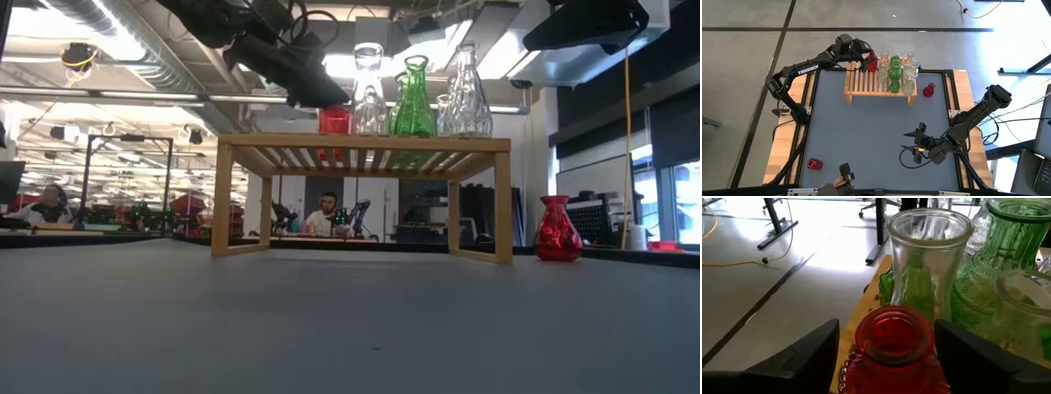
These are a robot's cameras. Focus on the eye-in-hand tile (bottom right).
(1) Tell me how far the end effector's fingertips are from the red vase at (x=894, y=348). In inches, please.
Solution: 0.8 inches.
